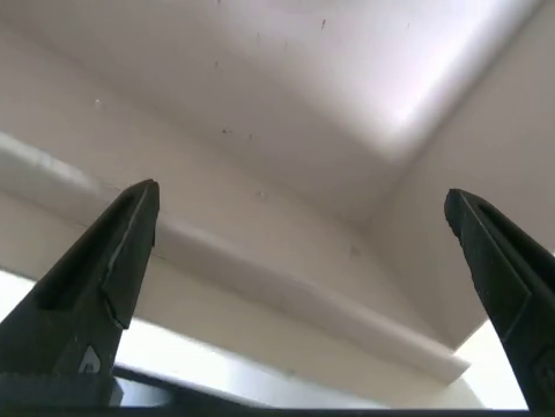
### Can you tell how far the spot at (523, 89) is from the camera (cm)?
22.1

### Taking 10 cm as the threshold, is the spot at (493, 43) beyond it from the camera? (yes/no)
Yes

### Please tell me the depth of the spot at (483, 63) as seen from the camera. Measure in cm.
25.2

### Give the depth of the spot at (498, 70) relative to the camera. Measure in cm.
24.3

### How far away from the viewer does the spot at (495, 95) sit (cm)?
23.8

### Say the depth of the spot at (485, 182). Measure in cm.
22.1

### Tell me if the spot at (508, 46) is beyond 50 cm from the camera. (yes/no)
No

